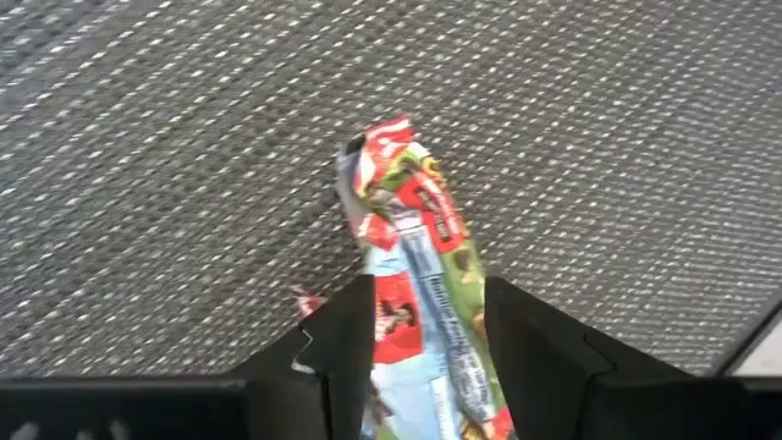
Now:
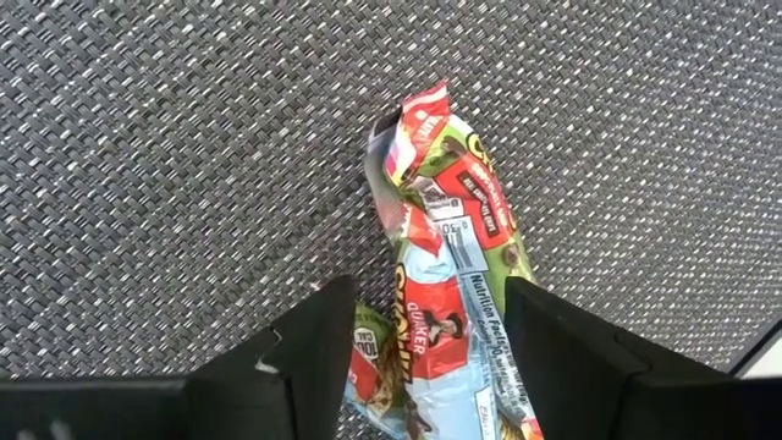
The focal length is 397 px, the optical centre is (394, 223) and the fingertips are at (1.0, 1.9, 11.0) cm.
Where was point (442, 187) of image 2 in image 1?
[403, 200]
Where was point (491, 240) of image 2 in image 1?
[444, 245]
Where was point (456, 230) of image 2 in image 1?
[416, 238]
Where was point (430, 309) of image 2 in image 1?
[386, 300]
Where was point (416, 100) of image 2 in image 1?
[380, 129]
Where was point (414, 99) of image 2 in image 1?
[378, 128]
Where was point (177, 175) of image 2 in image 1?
[183, 188]
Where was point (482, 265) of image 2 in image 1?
[438, 269]
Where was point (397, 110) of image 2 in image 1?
[362, 136]
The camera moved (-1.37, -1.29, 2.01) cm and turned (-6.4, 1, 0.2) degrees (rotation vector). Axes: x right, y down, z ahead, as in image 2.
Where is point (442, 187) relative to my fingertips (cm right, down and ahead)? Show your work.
In image 1: (403, 200)
Lens distortion: small
Corrected for the turn = (403, 200) rotated by (6.4, -1, -0.2) degrees = (396, 155)
Disparity in x = 396 - 442 = -46 px
Pixels from centre = 396 - 394 = 2 px
Depth = (focal length × move right - pixels from centre × move ahead) / disparity = (397 × (-1.37) - 2 × 2.01) / (-46) = (-543.89 - 4.02) / (-46) = -547.91 / (-46) = 11.9 cm
Right of the camera = (x - centre x) × depth / focal length = (442 - 394) × 11.9 / 397 = 1.4 cm
Down from the camera = (y - centre y) × depth / focal length = (187 - 223) × 11.9 / 397 = -1.1 cm
Offset = (right, down, depth) - fingertips = (1.4, -1.1, 11.9) - (1.0, 1.9, 11.0) = (0.4, -3.0, 0.9) cm
Would the fingertips close on that exact spot? no
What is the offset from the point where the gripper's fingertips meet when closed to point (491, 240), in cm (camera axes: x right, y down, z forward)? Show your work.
In image 1: (444, 245)
Lens distortion: small
Corrected for the turn = (444, 245) rotated by (6.4, -1, -0.2) degrees = (437, 200)
Disparity in x = 437 - 491 = -54 px
Pixels from centre = 437 - 394 = 43 px
Depth = (focal length × move right - pixels from centre × move ahead) / disparity = (397 × (-1.37) - 43 × 2.01) / (-54) = (-543.89 - 86.43) / (-54) = -630.32 / (-54) = 11.7 cm
Right of the camera = (x - centre x) × depth / focal length = (491 - 394) × 11.7 / 397 = 2.9 cm
Down from the camera = (y - centre y) × depth / focal length = (240 - 223) × 11.7 / 397 = 0.5 cm
Offset = (right, down, depth) - fingertips = (2.9, 0.5, 11.7) - (1.0, 1.9, 11.0) = (1.9, -1.4, 0.7) cm
Would the fingertips close on that exact spot? maybe
